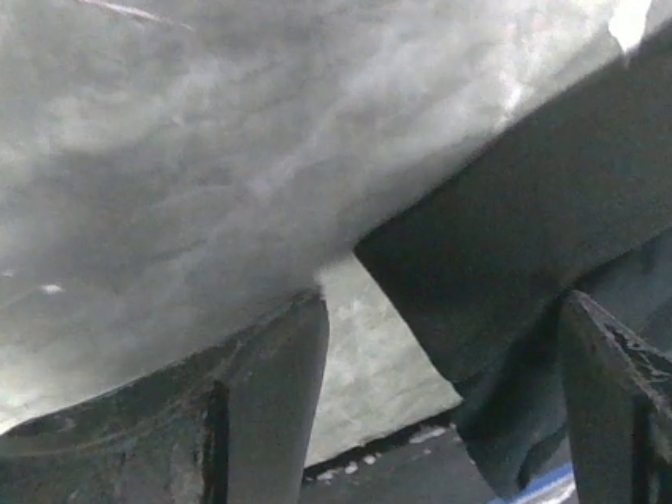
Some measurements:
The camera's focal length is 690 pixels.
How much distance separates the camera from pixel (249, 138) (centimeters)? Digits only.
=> 12.5
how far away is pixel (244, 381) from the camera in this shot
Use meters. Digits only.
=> 0.102
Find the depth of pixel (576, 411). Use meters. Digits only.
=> 0.116
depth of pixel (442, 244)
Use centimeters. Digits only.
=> 14.5
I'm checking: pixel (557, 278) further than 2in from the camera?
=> Yes
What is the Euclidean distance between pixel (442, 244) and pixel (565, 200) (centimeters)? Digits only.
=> 2.9
